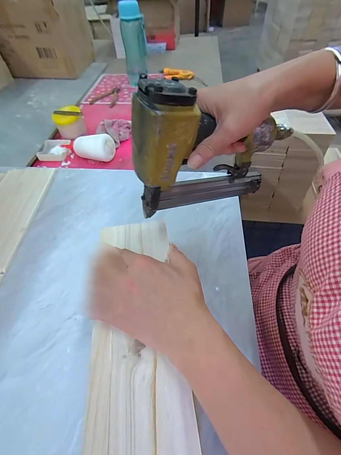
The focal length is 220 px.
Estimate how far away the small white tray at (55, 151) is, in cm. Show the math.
Edges: (37, 152), (71, 152)
Physical span parallel to the image plane ~ 9.4 cm
Span in pixels = 71 - 37 = 34 px
Distance = focal length * physical span / span in pixels = 220 * 9.4 / 34 = 60.8 cm
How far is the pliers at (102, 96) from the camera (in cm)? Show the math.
Edges: (89, 103), (120, 88)
Physical span parallel to the image plane ~ 13.0 cm
Span in pixels = sqrt((120 - 89)**2 + (103 - 88)**2) = 34 px
Distance = focal length * physical span / span in pixels = 220 * 13.0 / 34 = 84.1 cm
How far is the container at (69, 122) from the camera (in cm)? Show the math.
Edges: (61, 107), (74, 139)
Physical span parallel to the image plane ~ 10.2 cm
Span in pixels = sqrt((74 - 61)**2 + (139 - 107)**2) = 35 px
Distance = focal length * physical span / span in pixels = 220 * 10.2 / 35 = 64.1 cm
